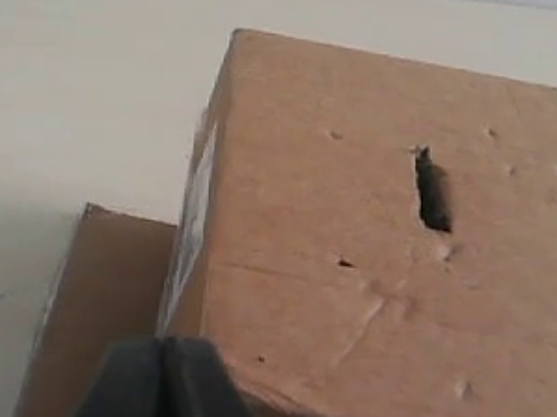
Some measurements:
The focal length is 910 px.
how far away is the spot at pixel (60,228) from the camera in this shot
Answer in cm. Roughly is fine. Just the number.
41
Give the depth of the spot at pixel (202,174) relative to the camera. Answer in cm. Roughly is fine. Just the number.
32
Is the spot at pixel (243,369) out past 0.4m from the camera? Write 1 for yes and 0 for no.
0
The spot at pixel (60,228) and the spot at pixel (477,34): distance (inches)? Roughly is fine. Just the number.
15
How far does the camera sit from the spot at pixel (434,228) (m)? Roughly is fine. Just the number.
0.28
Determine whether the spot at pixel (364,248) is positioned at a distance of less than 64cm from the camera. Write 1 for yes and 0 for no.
1
